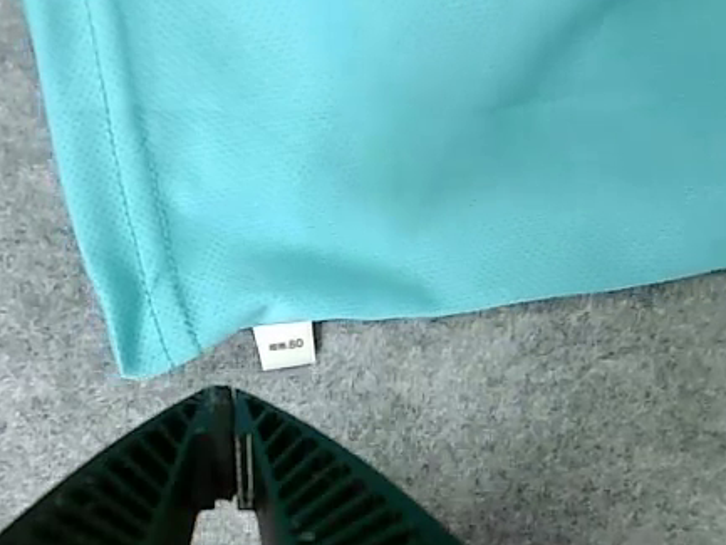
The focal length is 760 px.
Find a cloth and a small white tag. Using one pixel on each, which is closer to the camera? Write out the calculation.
Cloth: pixel (336, 104), depth ≈ 16.9 cm
Small white tag: pixel (287, 344), depth ≈ 19.3 cm
Comparison: 16.9 < 19.3
Answer: cloth
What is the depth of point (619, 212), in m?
0.18
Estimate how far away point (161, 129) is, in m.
0.17
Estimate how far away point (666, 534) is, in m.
0.21
